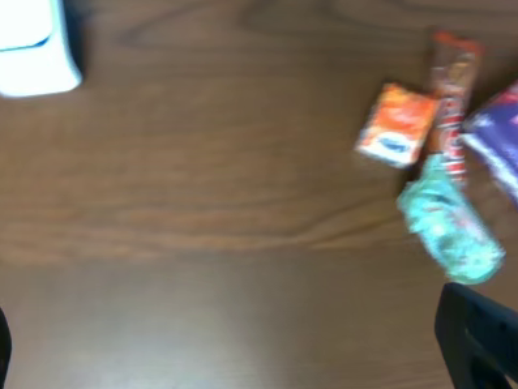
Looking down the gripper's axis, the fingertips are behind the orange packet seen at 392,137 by 0.326 m.
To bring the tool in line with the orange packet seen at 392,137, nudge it right.
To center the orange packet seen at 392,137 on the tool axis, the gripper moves 0.178 m right and 0.070 m down.
